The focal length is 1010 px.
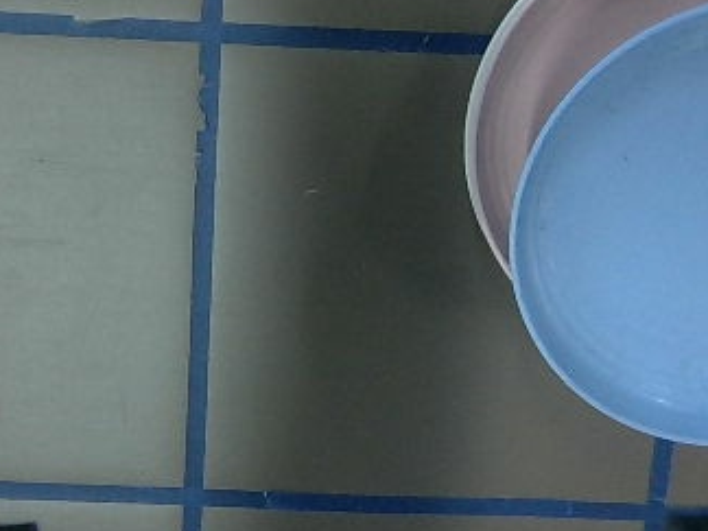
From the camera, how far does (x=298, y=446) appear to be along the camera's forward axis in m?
0.531

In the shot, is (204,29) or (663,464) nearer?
(204,29)

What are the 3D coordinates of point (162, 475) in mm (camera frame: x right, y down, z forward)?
(-99, 108, 528)

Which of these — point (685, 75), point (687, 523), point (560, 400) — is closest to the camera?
point (687, 523)

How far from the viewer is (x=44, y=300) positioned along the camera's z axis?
19.47 inches

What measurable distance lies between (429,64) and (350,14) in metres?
0.045

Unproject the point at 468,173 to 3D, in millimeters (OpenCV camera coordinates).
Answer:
(52, -42, 468)

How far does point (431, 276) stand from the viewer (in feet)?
1.677

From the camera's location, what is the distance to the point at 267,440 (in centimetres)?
52.8

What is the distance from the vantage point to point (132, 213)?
48.6 centimetres

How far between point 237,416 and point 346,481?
6.8 cm

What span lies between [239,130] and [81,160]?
0.253 feet

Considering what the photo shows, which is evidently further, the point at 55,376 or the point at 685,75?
the point at 55,376

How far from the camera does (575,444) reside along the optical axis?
1.792 ft

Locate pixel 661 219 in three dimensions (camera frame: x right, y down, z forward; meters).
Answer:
(0.139, -0.021, 0.474)

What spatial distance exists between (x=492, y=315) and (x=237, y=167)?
0.489 ft

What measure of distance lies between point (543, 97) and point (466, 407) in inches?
6.43

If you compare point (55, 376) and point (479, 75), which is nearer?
point (479, 75)

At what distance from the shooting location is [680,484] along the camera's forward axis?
0.559 metres

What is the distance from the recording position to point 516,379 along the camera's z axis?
1.746ft

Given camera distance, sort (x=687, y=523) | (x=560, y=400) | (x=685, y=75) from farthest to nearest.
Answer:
(x=560, y=400)
(x=685, y=75)
(x=687, y=523)

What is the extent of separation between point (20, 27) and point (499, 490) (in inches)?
13.25

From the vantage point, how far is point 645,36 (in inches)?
16.83
